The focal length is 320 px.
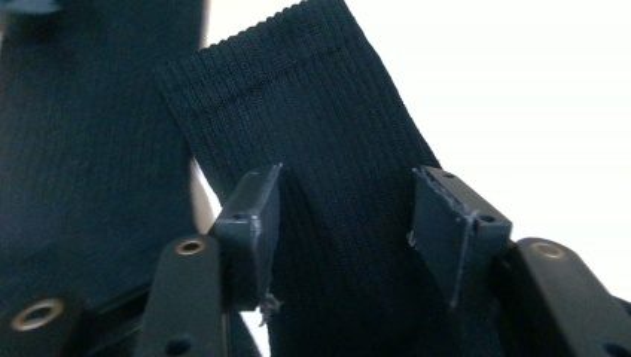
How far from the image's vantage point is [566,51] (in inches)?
4.76

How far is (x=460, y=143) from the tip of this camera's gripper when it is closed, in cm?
4.8

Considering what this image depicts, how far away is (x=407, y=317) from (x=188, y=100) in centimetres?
9.2

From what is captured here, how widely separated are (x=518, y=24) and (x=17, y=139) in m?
0.18

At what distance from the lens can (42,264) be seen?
0.301 feet

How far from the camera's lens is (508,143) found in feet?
0.38

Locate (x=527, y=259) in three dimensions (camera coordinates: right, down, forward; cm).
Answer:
(4.1, 1.5, 6.1)

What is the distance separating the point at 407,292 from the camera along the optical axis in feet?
0.31

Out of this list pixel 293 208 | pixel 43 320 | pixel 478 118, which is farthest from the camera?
pixel 478 118

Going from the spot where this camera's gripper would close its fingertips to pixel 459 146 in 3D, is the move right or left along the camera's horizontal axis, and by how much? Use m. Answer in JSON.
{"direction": "right", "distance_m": 0.043}

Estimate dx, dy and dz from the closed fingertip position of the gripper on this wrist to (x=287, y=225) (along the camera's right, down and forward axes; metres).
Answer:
(-0.017, 0.005, -0.018)

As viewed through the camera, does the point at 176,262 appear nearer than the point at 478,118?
Yes

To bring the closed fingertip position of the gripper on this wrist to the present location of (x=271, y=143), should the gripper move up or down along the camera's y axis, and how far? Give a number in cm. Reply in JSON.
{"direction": "up", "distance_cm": 1.9}

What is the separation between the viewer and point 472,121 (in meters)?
0.12

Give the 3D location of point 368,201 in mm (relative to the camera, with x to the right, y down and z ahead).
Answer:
(16, 7, 96)

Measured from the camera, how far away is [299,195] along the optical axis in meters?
0.10

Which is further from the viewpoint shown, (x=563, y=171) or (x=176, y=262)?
(x=563, y=171)

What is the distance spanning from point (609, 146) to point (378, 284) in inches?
3.92

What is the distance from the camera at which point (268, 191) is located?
0.259 feet

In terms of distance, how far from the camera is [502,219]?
0.219 ft

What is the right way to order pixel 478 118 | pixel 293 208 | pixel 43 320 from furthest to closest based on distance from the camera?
pixel 478 118 → pixel 293 208 → pixel 43 320

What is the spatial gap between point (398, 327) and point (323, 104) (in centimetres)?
7.0

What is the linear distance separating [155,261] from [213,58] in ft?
0.21

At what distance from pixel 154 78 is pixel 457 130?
104 mm

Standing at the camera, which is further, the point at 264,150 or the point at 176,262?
the point at 264,150

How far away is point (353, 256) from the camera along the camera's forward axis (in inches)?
3.68

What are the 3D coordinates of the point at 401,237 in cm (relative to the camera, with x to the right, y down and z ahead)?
(2.6, 1.7, 9.6)
